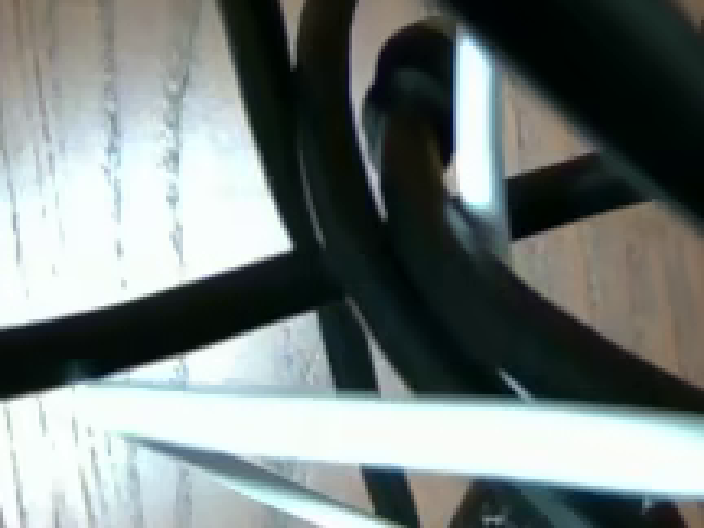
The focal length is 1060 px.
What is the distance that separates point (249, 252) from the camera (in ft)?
0.77

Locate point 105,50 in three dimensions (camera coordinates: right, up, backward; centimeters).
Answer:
(-5.3, 4.8, -24.3)

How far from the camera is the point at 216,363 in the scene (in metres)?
0.24

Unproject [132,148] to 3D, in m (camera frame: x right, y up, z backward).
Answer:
(-0.047, 0.026, -0.242)

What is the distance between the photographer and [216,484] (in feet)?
0.78

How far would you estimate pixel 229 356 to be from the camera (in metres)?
0.24

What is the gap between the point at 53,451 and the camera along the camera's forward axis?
0.817 feet

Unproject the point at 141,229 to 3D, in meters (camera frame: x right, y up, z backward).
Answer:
(-0.044, 0.008, -0.242)

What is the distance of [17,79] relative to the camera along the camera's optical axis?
0.817ft

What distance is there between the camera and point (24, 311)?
25.0 centimetres

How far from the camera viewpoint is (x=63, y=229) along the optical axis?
247mm

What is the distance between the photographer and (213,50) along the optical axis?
0.773 ft
